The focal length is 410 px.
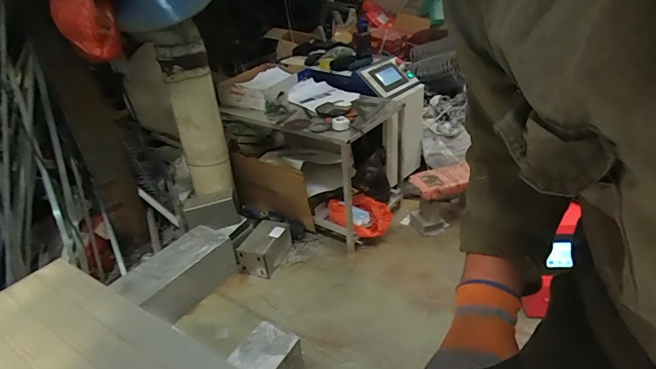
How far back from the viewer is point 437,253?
1859mm

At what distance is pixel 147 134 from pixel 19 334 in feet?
6.784

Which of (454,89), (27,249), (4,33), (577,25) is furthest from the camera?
(454,89)

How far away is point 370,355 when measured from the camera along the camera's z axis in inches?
57.39

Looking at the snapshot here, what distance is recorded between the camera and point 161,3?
145.9 centimetres

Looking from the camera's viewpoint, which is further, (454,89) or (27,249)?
(454,89)

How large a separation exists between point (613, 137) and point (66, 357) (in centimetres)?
68.9

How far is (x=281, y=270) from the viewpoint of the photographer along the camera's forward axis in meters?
1.824

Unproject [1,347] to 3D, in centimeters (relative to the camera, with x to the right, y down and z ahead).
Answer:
(-47.1, 23.5, 58.7)

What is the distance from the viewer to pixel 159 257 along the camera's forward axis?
83.1cm

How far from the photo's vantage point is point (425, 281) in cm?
171.5

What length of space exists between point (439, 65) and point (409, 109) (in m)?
0.619

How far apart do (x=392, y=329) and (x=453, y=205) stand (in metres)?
0.770

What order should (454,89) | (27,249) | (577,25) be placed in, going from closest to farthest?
(577,25) → (27,249) → (454,89)

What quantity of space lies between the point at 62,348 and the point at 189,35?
4.420ft

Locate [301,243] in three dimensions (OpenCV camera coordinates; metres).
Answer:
(-0.128, 0.288, 1.970)

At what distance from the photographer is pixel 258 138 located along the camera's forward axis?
110.52 inches

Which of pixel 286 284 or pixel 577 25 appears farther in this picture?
pixel 286 284

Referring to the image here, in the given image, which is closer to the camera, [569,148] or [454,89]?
[569,148]

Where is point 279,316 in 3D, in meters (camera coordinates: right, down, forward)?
(-0.191, 0.526, 1.619)

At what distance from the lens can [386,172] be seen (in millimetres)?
2121

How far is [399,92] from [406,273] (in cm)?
91.7

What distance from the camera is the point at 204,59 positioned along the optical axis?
175.3 centimetres
